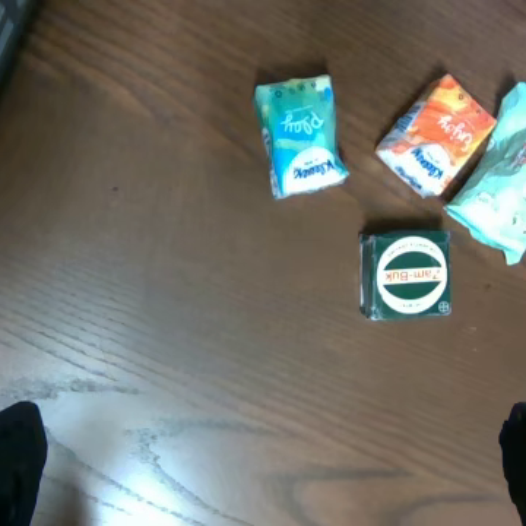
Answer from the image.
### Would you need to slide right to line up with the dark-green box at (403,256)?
Yes.

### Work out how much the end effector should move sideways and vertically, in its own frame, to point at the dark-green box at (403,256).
Right 9.6 centimeters, down 7.3 centimeters.

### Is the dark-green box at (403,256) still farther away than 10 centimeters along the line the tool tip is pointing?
Yes.

